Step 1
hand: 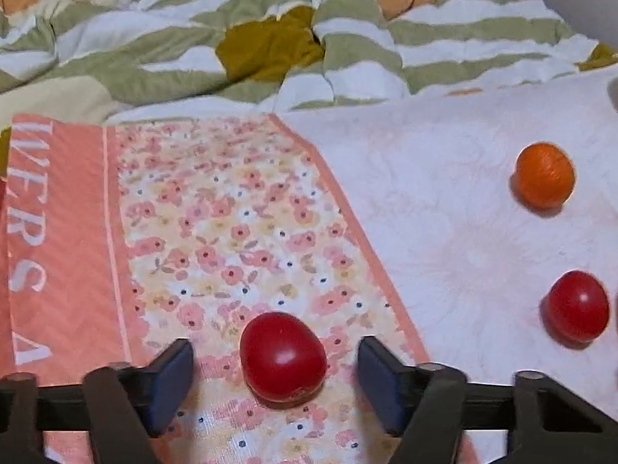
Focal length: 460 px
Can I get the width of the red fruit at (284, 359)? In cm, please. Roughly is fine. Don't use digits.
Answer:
Three centimetres.
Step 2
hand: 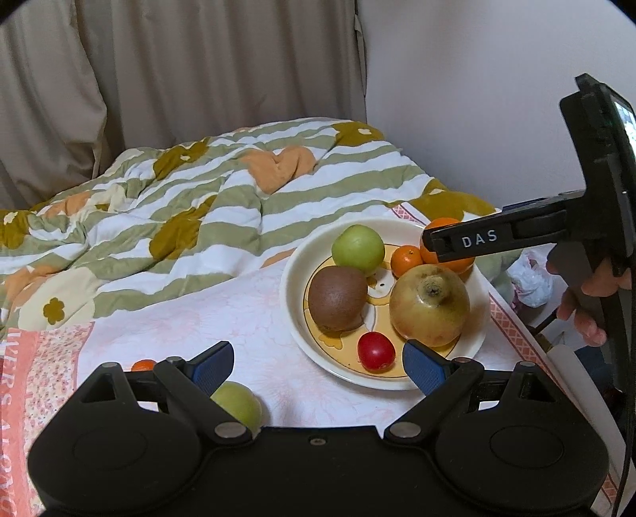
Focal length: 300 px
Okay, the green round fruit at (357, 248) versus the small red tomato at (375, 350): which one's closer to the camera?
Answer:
The small red tomato.
